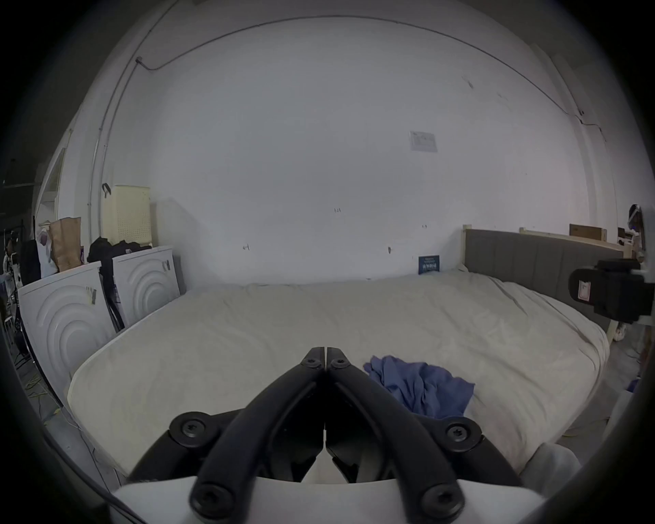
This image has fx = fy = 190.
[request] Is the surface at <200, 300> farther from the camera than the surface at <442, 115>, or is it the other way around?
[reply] The surface at <442, 115> lies farther out.
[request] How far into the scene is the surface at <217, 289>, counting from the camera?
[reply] Somewhere near 1140 mm.
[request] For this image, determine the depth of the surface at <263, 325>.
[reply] Its depth is about 685 mm.
